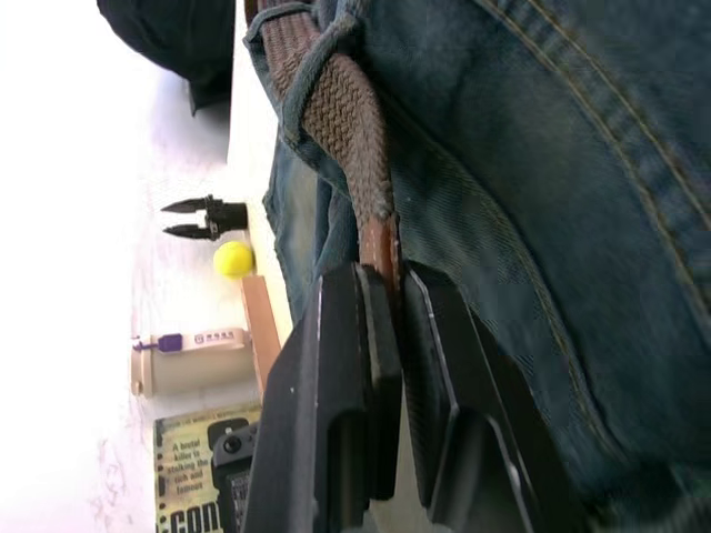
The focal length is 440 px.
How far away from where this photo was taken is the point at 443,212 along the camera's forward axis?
13.9 cm

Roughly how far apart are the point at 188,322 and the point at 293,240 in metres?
0.349

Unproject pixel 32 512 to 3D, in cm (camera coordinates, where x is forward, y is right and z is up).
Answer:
(54.2, -40.7, -31.6)

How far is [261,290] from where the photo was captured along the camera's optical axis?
2.234 feet

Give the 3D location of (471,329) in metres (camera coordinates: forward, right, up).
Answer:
(0.069, 0.019, -0.010)

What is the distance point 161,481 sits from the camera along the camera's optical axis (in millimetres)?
566

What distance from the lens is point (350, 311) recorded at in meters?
0.070

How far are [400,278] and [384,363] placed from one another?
0.023m

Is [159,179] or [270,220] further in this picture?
[159,179]

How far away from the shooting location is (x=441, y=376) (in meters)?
0.063

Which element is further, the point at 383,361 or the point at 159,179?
the point at 159,179

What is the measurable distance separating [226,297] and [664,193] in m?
0.749

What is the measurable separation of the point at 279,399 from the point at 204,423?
63.1 cm

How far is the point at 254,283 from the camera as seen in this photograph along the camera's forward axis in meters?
0.687

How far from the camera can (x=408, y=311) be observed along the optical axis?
0.078 meters

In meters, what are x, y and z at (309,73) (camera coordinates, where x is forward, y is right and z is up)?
(0.131, -0.014, 0.057)

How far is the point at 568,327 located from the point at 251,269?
0.693 meters

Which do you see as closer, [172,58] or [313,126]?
[313,126]

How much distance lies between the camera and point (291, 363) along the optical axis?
6.6 centimetres

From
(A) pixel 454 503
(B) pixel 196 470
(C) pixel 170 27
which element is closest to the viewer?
(A) pixel 454 503

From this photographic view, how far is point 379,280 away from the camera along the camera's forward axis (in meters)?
0.080

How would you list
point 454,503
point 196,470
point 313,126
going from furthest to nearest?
point 196,470 > point 313,126 > point 454,503
